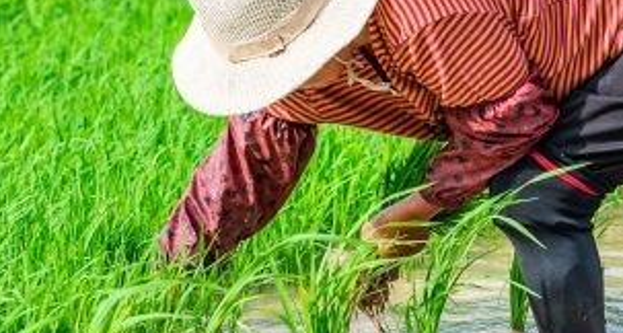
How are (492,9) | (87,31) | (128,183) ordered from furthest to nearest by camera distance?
(87,31) → (128,183) → (492,9)

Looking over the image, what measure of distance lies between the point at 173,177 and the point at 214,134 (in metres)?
0.87

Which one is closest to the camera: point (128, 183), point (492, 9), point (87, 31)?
point (492, 9)

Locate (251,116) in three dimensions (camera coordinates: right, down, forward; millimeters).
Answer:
(-102, -86, 8646)

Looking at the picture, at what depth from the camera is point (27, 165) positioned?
9941 millimetres

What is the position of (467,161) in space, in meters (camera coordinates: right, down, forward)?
(0.26, -0.01, 8.40)

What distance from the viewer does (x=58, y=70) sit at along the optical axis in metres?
12.5

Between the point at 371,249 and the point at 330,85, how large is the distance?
0.42 meters

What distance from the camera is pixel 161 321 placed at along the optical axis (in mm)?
8715

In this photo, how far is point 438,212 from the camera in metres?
8.81

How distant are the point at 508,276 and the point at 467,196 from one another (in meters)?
1.12

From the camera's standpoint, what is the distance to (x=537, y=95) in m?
8.26

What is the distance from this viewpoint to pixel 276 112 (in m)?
8.54

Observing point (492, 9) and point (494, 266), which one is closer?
point (492, 9)

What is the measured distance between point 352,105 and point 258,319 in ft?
4.34

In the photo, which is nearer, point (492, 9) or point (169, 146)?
point (492, 9)

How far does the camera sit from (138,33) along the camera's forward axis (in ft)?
45.5

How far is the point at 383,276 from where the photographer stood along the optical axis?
29.7 feet

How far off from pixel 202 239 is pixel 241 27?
0.93 m

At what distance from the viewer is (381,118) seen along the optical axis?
855 cm

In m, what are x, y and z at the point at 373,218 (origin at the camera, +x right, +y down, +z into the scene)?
(0.11, 0.09, 8.97)

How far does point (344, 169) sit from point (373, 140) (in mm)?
692
